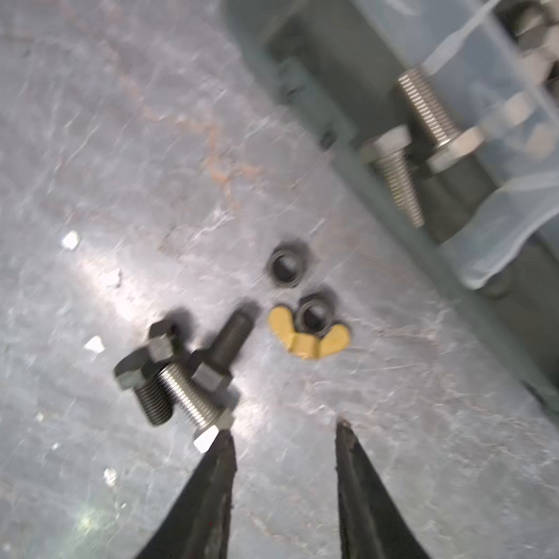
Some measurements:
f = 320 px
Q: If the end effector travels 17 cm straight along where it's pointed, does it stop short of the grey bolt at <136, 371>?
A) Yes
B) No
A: B
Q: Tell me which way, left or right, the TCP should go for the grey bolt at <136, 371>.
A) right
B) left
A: B
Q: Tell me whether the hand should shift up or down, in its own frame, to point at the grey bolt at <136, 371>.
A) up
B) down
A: B
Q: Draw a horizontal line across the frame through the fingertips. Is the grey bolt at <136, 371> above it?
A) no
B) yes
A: B
